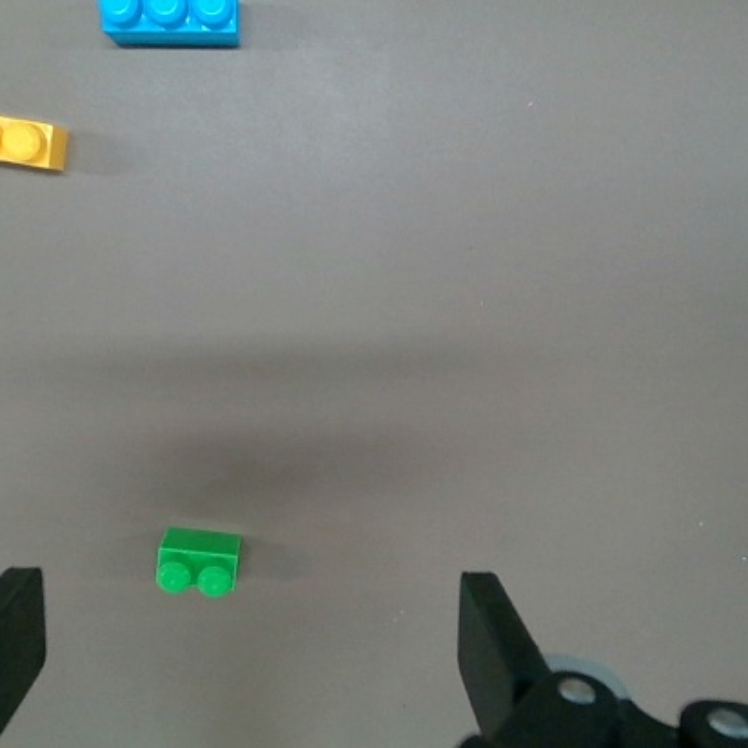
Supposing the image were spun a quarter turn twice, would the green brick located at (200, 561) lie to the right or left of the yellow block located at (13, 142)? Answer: Left.
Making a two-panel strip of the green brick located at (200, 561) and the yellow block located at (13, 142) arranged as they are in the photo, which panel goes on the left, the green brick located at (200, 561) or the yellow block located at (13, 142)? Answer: The yellow block.
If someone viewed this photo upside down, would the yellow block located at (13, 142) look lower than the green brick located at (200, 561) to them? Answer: Yes.
